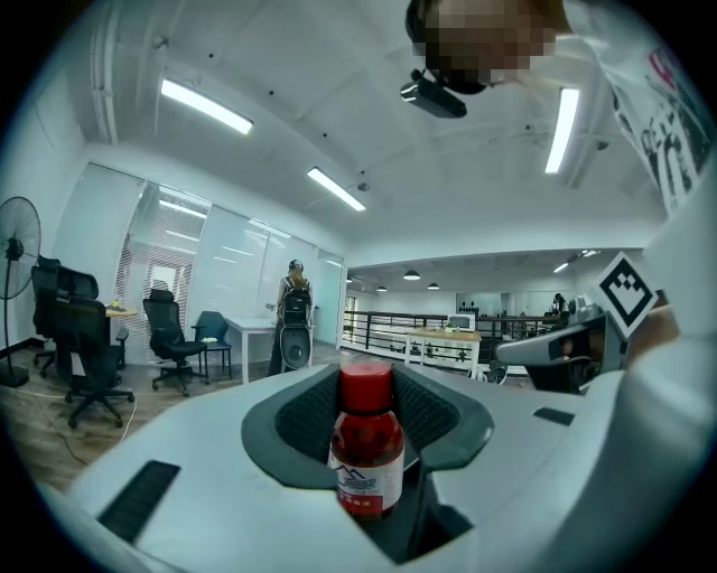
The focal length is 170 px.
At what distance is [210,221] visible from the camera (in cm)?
193.1

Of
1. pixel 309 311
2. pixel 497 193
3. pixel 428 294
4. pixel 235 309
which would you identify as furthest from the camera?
pixel 428 294

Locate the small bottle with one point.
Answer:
[366, 448]

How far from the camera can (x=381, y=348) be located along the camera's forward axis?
13.295ft

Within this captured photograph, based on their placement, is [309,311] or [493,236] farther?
[493,236]

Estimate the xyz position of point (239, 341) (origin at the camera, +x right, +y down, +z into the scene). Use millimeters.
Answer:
(-1906, 907, 2223)

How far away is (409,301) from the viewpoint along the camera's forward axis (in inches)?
209.24

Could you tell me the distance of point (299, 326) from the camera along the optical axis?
1790 millimetres

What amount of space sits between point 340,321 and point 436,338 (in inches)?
101.15

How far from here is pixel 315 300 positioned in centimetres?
460.3

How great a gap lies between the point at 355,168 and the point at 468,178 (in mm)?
2306

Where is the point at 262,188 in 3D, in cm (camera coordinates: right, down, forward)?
(-179.7, -174.4, 258.0)

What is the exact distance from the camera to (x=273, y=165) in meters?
2.620

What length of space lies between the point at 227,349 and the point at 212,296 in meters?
0.857

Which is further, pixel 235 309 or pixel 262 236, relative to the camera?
pixel 262 236

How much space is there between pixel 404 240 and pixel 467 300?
3.517 meters

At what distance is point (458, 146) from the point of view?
213.1cm

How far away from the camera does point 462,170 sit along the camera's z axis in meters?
2.614
